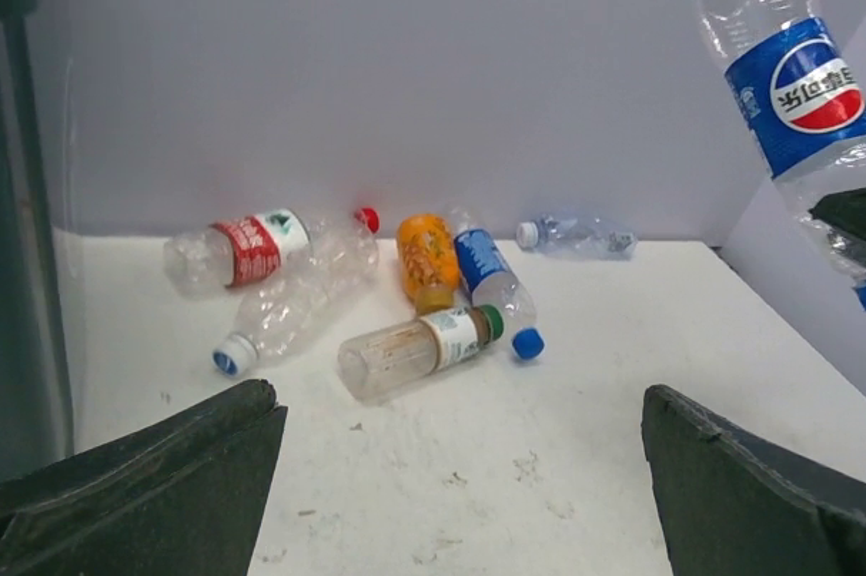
Could you estimate how far the Pepsi bottle is from the fingertips of the gripper? A rough figure will do. -> approx. 30cm
